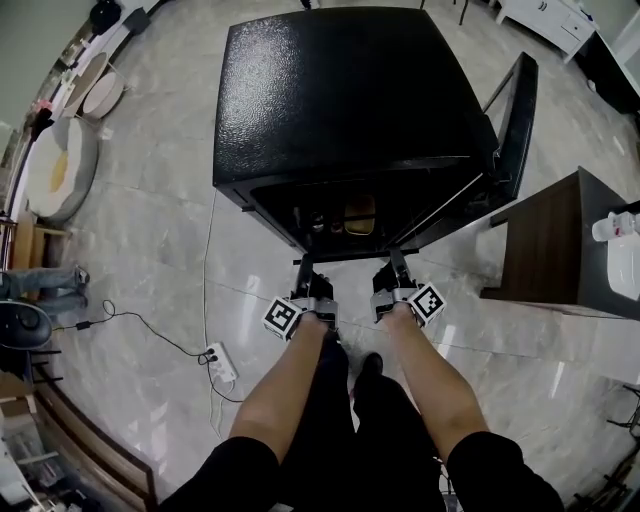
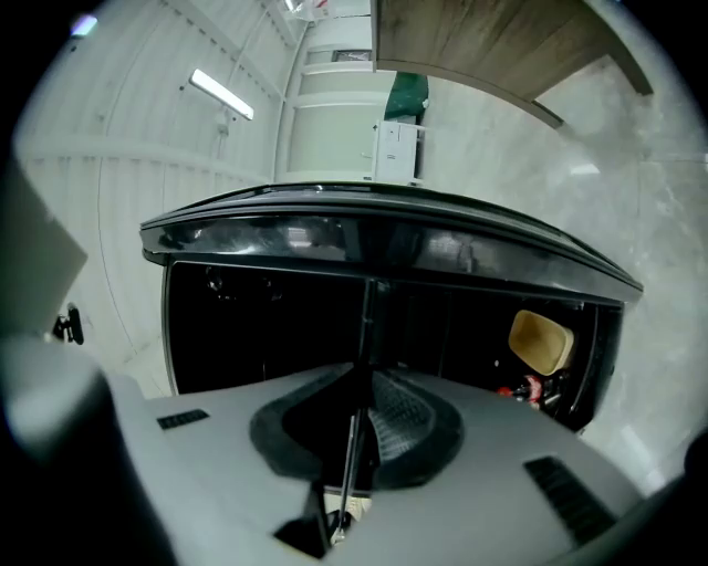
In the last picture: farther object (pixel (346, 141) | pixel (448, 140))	pixel (346, 141)
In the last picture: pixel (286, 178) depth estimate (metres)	2.74
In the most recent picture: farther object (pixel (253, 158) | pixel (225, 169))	pixel (253, 158)
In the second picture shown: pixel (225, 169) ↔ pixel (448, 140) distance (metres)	2.72
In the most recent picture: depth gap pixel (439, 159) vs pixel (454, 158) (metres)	0.33
